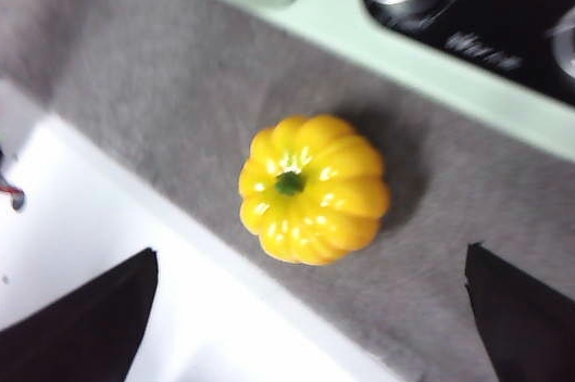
Determine how far the end effector tips are from the yellow pumpkin.
Around 11.9 centimeters, I'd say.

